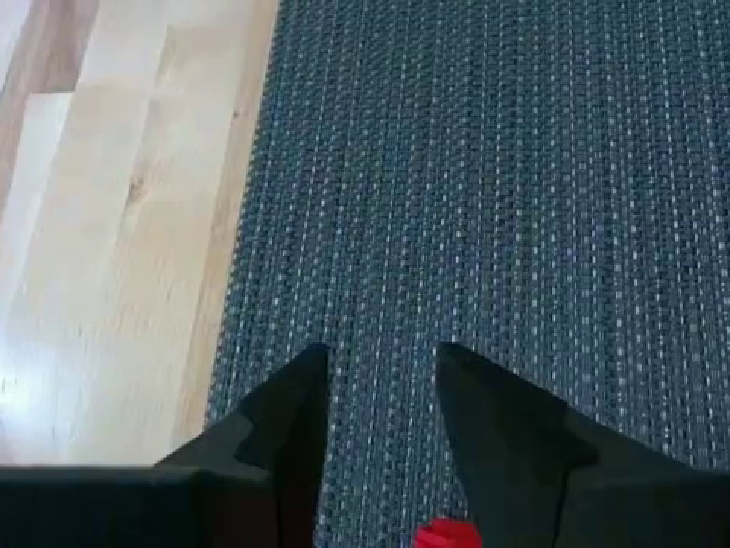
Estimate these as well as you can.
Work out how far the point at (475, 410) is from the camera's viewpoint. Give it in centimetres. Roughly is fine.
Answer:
8 cm
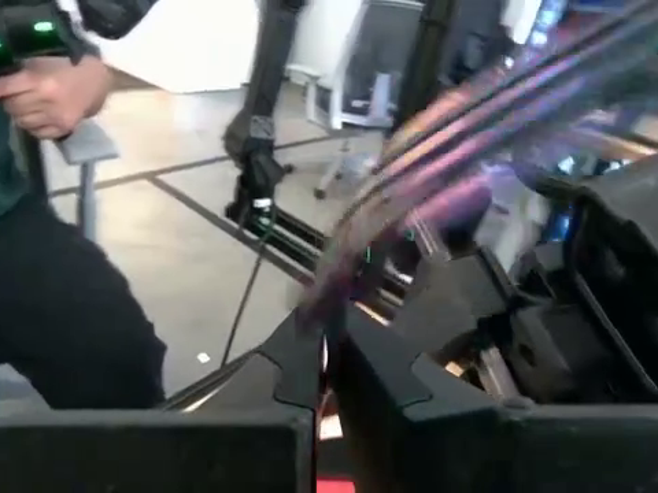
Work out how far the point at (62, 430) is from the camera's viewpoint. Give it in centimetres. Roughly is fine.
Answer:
3 cm
